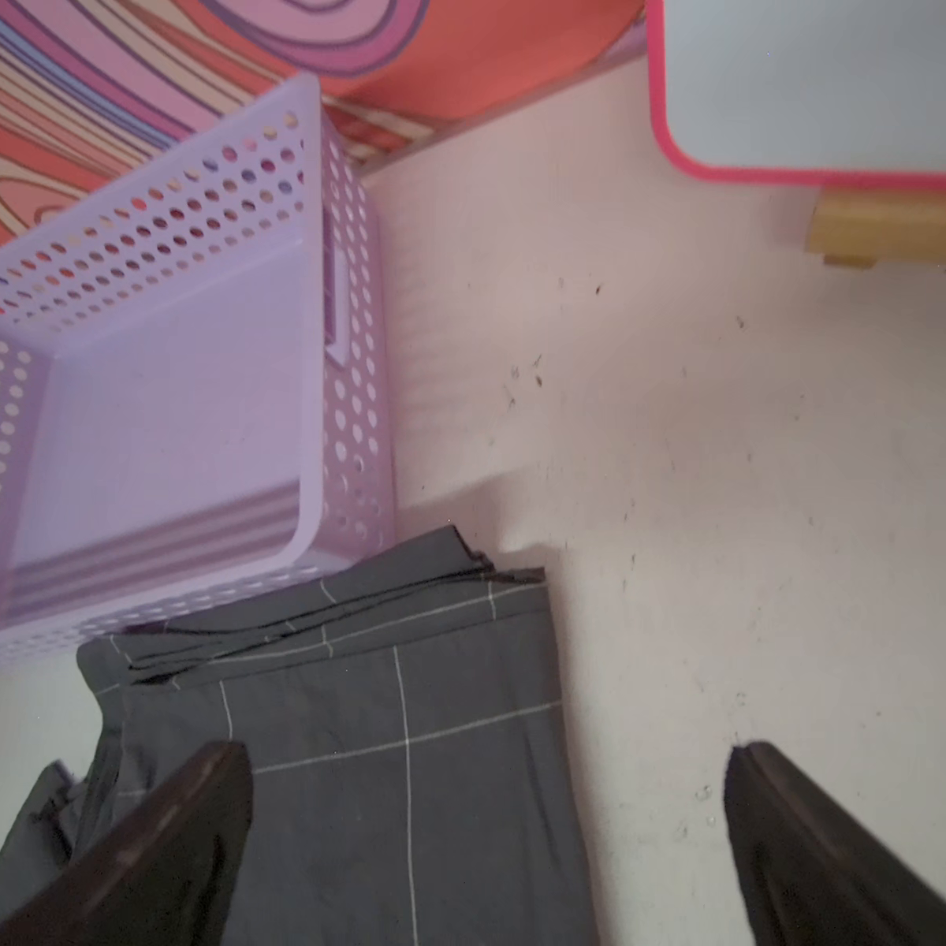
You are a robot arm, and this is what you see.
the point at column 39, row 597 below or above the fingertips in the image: above
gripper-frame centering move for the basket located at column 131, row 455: 256 millimeters to the left, 64 millimeters down
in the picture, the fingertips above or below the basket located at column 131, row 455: below
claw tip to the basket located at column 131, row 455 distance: 374 millimeters
